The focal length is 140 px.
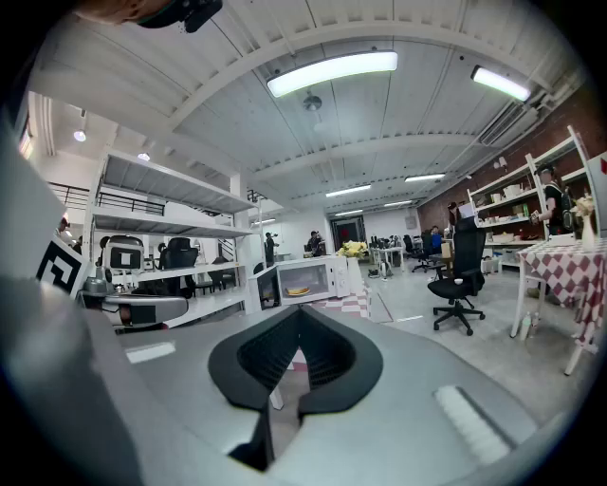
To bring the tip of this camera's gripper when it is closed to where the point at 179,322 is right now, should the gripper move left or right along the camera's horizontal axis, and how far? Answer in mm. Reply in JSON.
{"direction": "left", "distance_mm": 988}

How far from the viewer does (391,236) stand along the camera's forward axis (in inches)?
177.81

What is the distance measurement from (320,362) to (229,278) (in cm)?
297.1

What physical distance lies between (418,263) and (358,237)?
2.274 meters

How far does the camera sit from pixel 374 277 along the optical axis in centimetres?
374.5

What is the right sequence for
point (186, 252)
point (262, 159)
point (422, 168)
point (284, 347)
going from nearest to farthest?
point (284, 347) → point (186, 252) → point (262, 159) → point (422, 168)

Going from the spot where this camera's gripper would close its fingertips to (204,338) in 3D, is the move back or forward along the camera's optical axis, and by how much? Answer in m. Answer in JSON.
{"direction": "back", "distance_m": 0.053}

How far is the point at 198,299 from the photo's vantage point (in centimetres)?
141.6

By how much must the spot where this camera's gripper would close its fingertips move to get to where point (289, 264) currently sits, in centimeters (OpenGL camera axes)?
(-6.9, -10.8, -69.6)

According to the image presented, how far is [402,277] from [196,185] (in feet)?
14.716

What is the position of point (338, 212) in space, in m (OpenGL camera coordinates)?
(1.208, 0.824, -4.848)

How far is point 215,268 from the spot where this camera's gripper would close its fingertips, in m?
1.705

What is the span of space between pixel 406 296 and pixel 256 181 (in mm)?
3831

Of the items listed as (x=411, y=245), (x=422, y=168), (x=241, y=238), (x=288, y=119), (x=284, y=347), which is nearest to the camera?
(x=284, y=347)

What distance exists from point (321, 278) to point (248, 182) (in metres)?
2.869

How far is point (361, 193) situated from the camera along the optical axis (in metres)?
4.510

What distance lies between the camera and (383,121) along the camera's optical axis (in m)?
1.746

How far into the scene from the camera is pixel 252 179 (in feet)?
9.691

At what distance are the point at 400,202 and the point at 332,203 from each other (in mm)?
2418

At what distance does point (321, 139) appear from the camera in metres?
2.213

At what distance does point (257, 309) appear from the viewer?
41.9 centimetres

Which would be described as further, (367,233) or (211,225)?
(367,233)

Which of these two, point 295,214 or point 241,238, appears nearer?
point 241,238

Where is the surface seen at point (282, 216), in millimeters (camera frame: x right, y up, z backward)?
(-756, 686, -5093)

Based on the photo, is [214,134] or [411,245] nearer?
[214,134]

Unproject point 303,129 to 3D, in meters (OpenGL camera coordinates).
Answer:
(0.012, 1.675, -1.960)
